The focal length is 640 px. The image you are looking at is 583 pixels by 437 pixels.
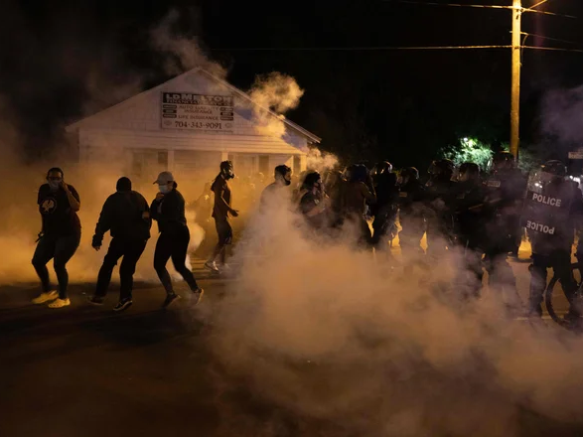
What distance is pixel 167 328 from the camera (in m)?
6.26

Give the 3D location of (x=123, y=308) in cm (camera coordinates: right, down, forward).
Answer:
(-182, 97, 695)

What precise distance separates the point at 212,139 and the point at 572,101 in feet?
35.5

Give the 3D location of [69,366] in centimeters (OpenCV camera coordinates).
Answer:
(-175, 116, 503)

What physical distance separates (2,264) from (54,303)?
3431mm

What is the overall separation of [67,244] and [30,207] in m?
7.00

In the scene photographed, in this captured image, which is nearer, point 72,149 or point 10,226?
point 10,226

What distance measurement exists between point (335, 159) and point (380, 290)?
2612 cm

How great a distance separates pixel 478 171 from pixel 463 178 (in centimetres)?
18

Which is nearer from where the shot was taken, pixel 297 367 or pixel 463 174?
pixel 297 367

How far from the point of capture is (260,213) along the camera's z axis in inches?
358

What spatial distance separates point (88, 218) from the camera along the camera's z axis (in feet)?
41.5

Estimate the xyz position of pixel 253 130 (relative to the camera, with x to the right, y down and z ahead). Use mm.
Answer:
(-1253, -2919, 21284)

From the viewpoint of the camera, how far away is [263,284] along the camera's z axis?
321 inches

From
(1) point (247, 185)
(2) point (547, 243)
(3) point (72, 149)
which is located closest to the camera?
(2) point (547, 243)

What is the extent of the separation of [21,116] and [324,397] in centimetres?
1244

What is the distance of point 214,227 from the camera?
457 inches

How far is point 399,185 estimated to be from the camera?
28.6 ft

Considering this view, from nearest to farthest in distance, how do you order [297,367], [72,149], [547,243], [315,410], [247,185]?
[315,410], [297,367], [547,243], [247,185], [72,149]

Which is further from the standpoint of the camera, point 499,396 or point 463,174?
point 463,174

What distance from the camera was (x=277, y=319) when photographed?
648cm

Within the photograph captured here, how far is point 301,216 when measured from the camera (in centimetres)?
830

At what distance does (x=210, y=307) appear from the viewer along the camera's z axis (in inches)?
283
